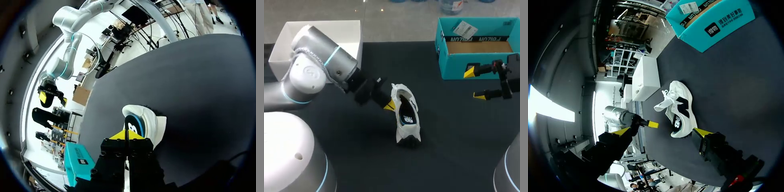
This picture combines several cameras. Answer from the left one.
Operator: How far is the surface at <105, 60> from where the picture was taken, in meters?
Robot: 3.583 m
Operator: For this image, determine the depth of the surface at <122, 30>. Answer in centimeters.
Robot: 260.6 cm
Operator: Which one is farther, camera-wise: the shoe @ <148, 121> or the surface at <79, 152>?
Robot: the surface at <79, 152>
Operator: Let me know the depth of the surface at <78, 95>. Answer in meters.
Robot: 2.069 m
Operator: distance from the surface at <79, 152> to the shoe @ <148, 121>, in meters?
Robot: 0.553 m
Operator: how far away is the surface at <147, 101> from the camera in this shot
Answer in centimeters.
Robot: 29.7 cm
